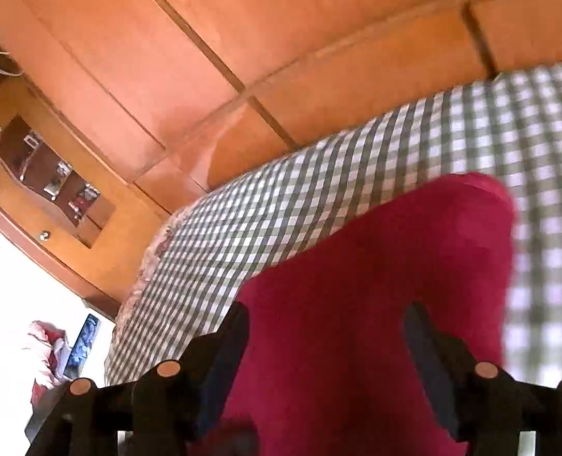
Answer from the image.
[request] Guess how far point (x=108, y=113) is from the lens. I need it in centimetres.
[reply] 78.9 cm
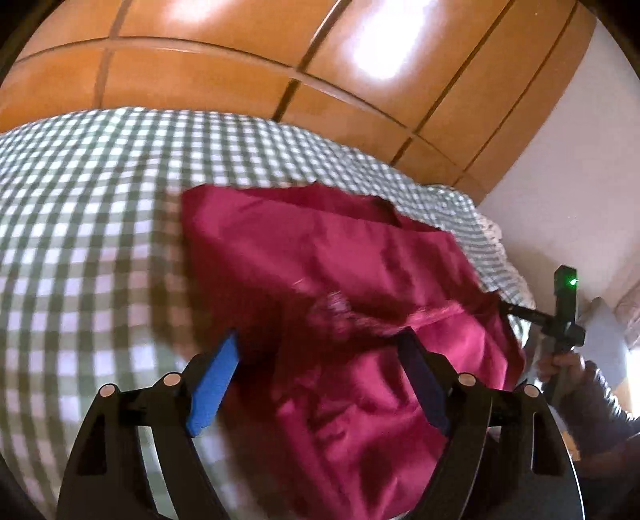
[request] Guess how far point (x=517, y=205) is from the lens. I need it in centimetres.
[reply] 97.8 cm
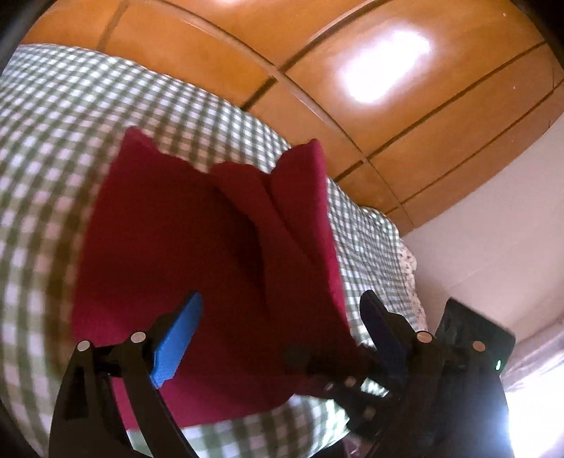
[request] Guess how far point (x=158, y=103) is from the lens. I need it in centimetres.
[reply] 25.2 cm
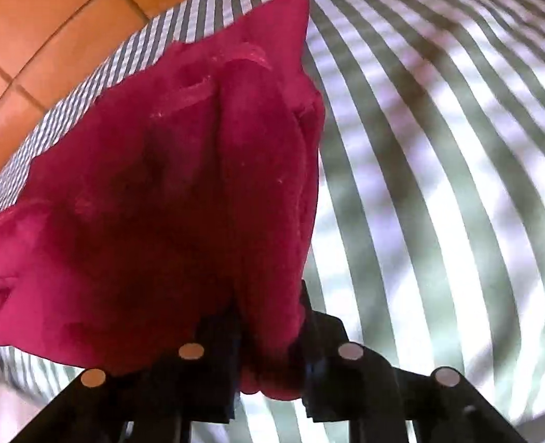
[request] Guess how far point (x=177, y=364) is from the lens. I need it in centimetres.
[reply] 7.3 cm
